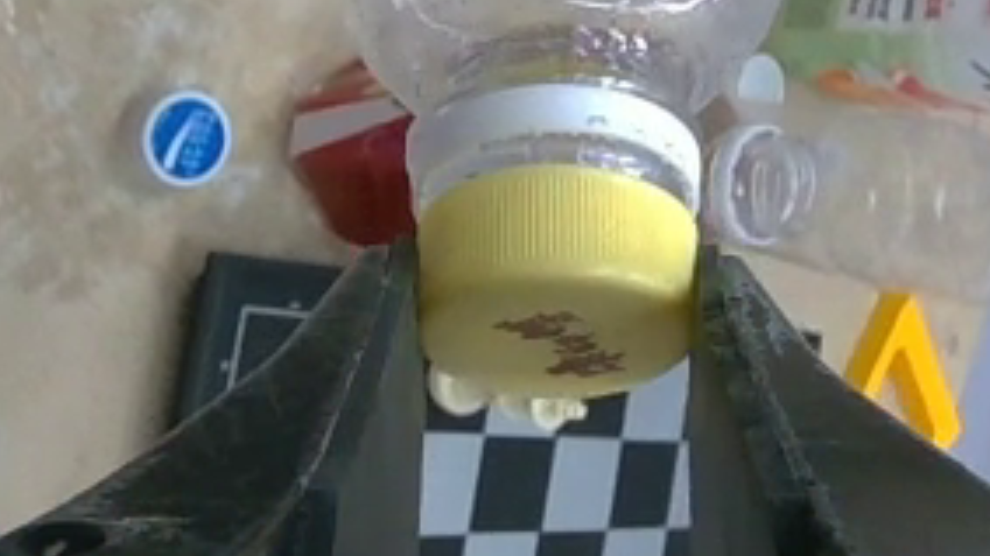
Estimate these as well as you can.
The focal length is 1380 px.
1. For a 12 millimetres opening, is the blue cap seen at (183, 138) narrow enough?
no
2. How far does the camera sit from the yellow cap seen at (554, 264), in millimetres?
It's 133 millimetres away.
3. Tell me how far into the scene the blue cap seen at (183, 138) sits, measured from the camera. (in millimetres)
Approximately 414 millimetres.
